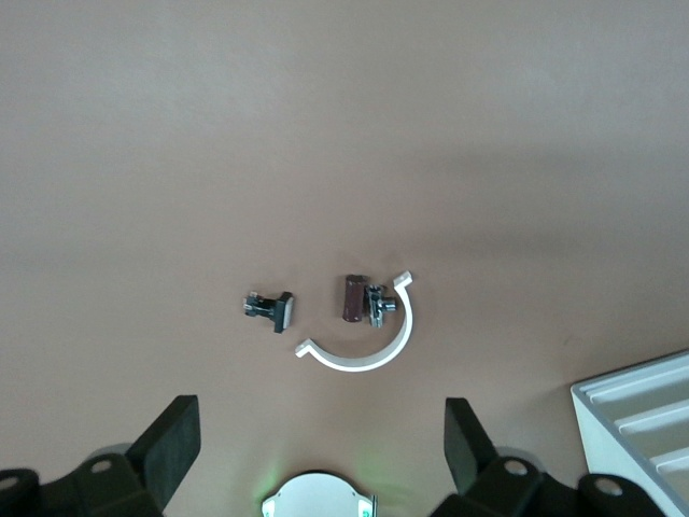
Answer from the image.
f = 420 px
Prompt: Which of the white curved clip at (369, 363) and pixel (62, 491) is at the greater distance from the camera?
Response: the white curved clip at (369, 363)

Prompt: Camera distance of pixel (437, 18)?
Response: 48.1 cm

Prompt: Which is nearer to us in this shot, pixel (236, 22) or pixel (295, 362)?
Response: pixel (236, 22)

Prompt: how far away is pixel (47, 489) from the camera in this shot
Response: 10.3 cm

